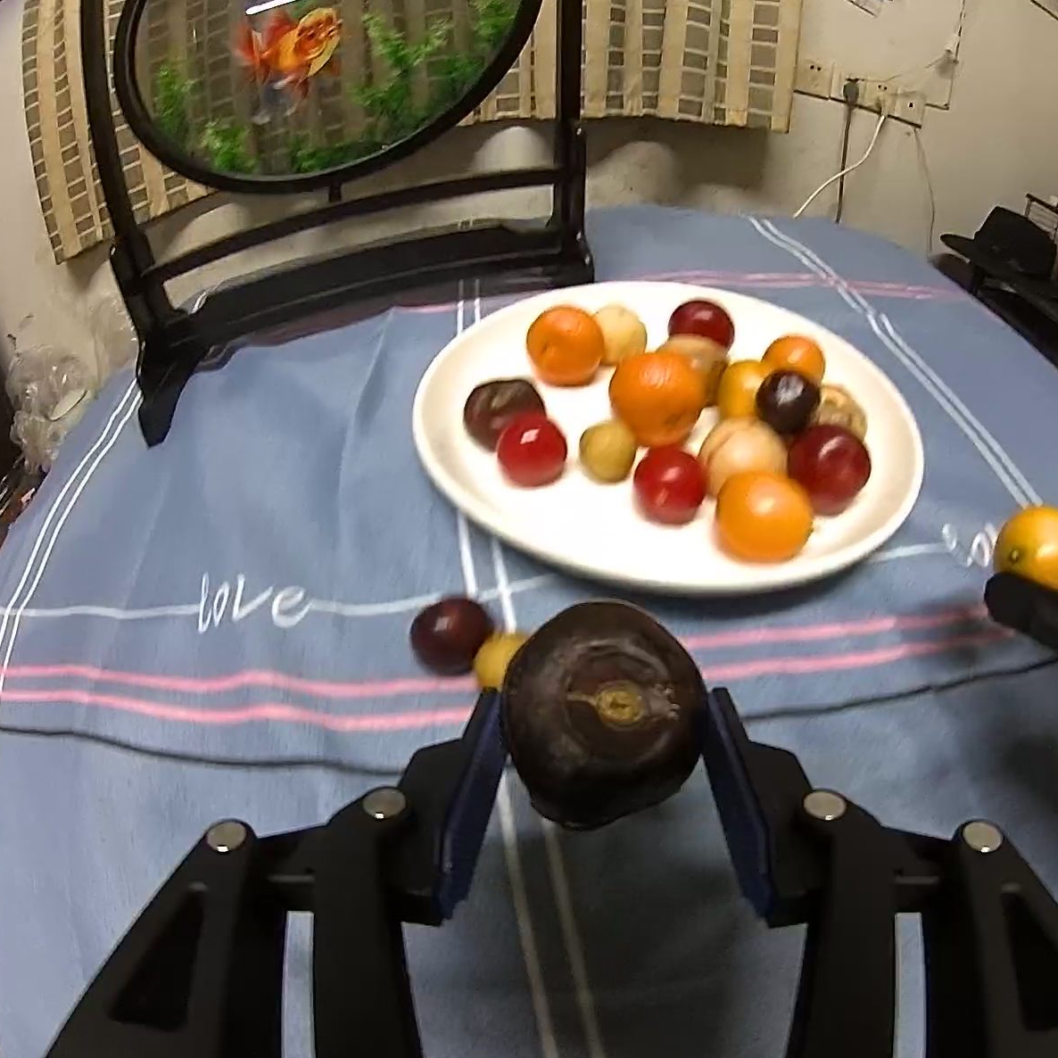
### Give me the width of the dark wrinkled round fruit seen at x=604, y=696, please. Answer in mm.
42 mm

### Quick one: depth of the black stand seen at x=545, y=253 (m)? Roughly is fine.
0.37 m

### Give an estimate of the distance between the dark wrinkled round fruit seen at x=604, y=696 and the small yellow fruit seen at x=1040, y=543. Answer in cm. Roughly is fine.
15 cm

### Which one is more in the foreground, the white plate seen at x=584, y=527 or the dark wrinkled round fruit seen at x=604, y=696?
the dark wrinkled round fruit

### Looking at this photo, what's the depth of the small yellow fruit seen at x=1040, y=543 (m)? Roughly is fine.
0.13 m

